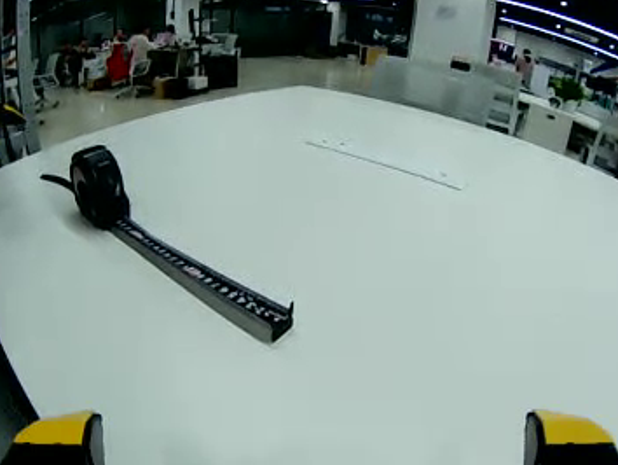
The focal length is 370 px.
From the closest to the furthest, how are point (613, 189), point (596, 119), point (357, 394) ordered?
point (357, 394), point (613, 189), point (596, 119)

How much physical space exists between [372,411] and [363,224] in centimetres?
24.9

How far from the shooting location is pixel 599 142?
2.569 metres

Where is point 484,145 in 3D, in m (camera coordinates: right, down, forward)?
(0.437, -0.219, 0.833)

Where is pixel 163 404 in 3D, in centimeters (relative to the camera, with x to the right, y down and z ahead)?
(-9.5, 11.1, 20.8)

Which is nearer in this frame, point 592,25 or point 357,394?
point 357,394

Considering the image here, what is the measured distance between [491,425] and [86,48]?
22.795 feet

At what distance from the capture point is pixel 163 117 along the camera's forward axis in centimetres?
82.4

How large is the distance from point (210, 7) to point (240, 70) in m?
1.476

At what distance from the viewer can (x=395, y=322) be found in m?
0.293

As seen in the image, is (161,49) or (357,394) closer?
(357,394)

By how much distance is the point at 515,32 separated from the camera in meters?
5.466

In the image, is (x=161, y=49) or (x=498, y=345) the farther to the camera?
(x=161, y=49)

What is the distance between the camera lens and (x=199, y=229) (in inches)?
15.58

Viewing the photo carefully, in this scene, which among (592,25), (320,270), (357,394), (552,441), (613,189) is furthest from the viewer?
(592,25)

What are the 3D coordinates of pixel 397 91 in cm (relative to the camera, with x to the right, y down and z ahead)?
(31.5, -50.8, 123.8)

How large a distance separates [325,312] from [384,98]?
3.757 feet

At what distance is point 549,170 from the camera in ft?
2.427

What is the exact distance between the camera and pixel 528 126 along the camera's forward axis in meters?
2.589

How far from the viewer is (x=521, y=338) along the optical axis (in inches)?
11.04

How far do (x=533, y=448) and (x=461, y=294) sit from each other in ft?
0.921

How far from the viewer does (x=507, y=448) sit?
0.189 meters

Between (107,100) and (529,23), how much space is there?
287.83 inches
